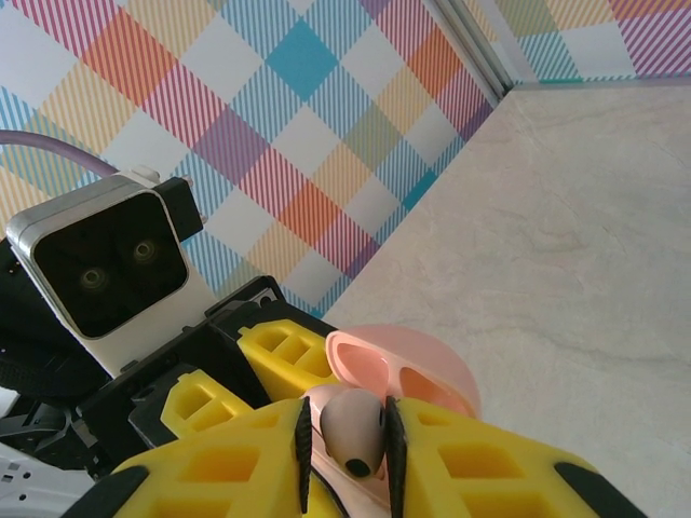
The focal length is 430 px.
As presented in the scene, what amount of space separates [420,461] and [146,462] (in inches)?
1.63

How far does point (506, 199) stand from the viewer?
1.984ft

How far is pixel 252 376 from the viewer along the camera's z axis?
155 millimetres

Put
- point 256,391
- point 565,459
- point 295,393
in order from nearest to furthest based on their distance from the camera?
point 565,459 < point 295,393 < point 256,391

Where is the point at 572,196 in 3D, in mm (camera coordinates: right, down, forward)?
(291, -80, 527)

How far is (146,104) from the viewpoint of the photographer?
1.957 ft

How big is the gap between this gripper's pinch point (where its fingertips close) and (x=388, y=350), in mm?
19

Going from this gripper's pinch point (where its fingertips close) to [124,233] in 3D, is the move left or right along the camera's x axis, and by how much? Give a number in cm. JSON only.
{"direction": "left", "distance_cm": 7.0}

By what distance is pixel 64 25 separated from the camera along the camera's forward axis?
1.755 ft

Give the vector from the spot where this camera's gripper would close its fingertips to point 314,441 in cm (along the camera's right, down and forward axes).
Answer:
(-0.8, 0.9, 1.0)

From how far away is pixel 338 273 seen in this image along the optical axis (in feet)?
2.663

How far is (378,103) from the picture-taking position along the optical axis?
2.410 feet

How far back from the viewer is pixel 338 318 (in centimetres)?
71.8

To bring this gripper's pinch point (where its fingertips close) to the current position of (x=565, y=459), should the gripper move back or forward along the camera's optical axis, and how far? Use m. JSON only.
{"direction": "back", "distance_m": 0.030}

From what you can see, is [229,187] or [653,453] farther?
[229,187]

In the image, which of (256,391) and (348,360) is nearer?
(348,360)

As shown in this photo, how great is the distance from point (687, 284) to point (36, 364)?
49.7 centimetres

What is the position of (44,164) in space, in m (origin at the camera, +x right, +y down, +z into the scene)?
(-0.403, -0.131, 0.572)

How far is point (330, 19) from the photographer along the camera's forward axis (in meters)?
0.660

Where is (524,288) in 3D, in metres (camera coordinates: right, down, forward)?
(0.217, 0.033, 0.500)

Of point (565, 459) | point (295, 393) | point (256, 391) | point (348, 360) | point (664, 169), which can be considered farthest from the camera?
point (664, 169)

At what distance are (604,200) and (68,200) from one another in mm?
538

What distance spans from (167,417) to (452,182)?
66.1cm

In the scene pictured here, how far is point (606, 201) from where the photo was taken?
491 mm

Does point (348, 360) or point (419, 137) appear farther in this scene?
point (419, 137)

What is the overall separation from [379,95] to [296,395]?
0.684 metres

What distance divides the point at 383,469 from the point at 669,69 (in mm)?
680
